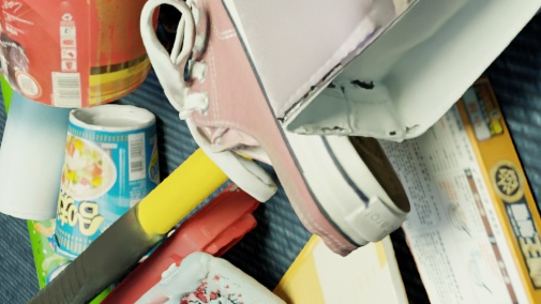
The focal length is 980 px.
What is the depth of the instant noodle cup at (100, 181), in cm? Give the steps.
Endpoints: (96, 105), (77, 257)
Real span ~ 12.4 cm
Apparent span = sqrt((96 - 77)**2 + (257 - 105)**2) = 153 px
Depth = focal length * real span / apparent span = 980 * 12.4 / 153 = 79.4 cm
